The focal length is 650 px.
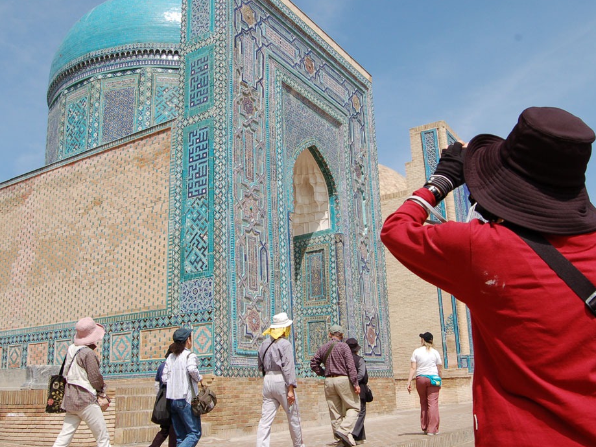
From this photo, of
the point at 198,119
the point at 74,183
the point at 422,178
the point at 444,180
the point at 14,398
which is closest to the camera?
the point at 444,180

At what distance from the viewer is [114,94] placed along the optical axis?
15723mm

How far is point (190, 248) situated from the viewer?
9529 millimetres

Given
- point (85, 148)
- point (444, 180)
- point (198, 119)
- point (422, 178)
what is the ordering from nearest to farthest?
point (444, 180) → point (198, 119) → point (85, 148) → point (422, 178)

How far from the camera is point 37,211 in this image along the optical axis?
1261 cm

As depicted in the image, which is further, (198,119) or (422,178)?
(422,178)

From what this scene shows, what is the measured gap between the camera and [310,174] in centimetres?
1351

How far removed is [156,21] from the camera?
53.9 ft

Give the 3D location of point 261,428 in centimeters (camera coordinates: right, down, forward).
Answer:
(-32, 180, 573)

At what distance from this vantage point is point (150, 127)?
35.8 ft

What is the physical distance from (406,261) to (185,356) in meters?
4.34

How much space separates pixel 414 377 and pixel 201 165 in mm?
4471

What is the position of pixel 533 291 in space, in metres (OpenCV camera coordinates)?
(0.54, 0.16, 1.47)

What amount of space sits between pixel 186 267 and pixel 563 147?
8.27 m

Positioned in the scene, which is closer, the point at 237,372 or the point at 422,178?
the point at 237,372

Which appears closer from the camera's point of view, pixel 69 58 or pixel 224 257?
pixel 224 257

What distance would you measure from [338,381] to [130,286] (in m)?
4.93

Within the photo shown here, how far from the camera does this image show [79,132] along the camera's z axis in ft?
51.9

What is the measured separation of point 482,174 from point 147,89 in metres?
14.8

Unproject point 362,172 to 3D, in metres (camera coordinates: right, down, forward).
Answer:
(1.37, -1.08, 13.79)

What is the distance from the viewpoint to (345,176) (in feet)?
43.4

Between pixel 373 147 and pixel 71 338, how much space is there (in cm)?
738

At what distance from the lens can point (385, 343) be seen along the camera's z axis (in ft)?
42.7
